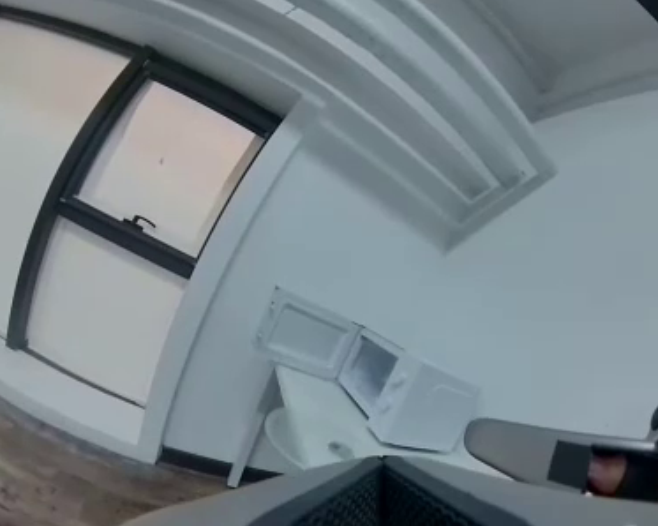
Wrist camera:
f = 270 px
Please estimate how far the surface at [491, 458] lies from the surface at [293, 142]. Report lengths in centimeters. About 125.4 centimeters
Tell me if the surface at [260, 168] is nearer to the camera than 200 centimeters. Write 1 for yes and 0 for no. 1
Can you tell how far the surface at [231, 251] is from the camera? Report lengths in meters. About 1.088 meters
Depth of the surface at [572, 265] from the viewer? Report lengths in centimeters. About 68.8 centimeters
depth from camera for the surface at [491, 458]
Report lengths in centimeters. About 9.7 centimeters
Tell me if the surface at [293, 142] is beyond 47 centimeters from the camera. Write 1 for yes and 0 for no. 1
